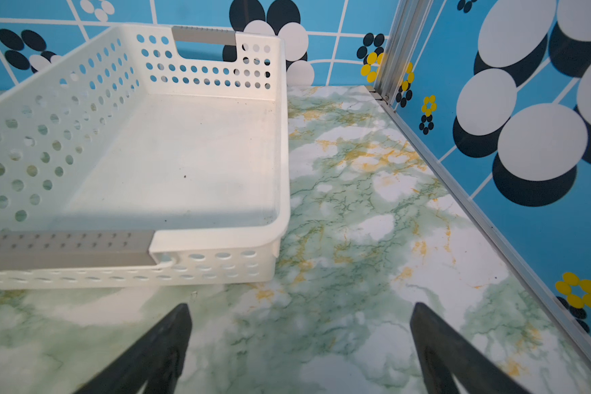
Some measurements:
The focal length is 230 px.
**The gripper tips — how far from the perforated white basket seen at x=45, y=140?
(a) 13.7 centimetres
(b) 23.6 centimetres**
b

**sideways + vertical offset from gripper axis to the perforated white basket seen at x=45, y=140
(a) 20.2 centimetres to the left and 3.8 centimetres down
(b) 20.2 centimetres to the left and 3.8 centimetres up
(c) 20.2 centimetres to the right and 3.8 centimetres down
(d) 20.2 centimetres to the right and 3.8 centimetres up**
b

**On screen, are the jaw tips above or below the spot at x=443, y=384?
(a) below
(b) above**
b

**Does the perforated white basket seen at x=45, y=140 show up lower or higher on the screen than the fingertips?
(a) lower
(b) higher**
b

